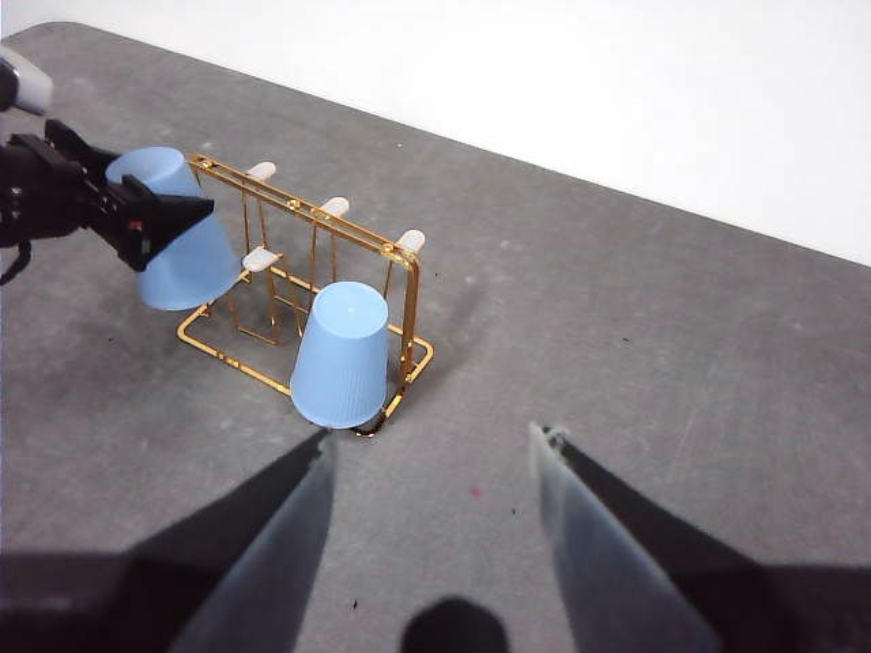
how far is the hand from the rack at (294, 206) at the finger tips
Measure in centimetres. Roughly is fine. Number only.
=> 40
